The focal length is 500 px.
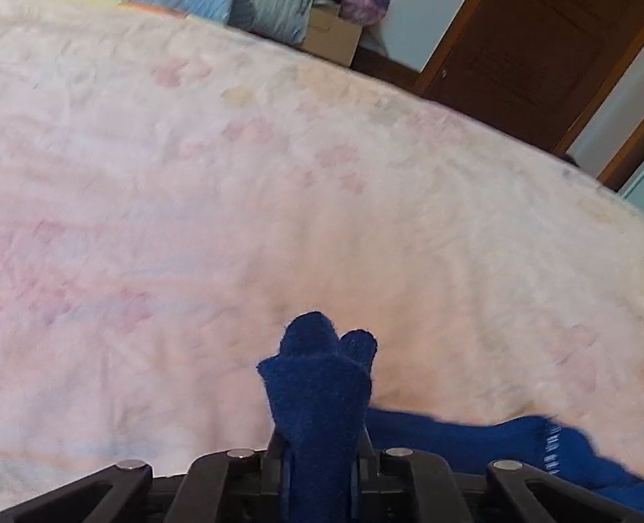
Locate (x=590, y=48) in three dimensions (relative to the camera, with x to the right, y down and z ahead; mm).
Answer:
(1314, -1084, 2054)

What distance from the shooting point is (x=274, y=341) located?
0.886 ft

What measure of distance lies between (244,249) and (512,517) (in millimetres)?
255

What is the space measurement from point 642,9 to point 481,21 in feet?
2.857

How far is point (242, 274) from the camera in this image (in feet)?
0.964

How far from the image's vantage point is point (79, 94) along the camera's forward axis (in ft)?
1.142

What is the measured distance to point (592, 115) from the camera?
230.2 cm

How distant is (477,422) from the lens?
288 millimetres

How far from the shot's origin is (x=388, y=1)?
1.877 metres

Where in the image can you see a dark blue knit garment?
(318,400)

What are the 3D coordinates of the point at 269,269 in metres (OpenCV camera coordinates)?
(-0.032, 0.005, 0.305)

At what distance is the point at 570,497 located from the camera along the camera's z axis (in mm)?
72

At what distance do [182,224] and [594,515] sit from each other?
277mm

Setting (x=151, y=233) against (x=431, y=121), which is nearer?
(x=151, y=233)

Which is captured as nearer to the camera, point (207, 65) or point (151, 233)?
point (151, 233)

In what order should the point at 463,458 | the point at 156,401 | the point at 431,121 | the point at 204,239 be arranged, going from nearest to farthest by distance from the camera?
1. the point at 156,401
2. the point at 463,458
3. the point at 204,239
4. the point at 431,121

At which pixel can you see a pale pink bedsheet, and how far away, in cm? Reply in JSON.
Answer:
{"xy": [124, 200], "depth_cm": 29.4}

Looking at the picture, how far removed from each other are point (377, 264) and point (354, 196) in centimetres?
7.2

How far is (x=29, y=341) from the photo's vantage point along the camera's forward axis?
0.681ft
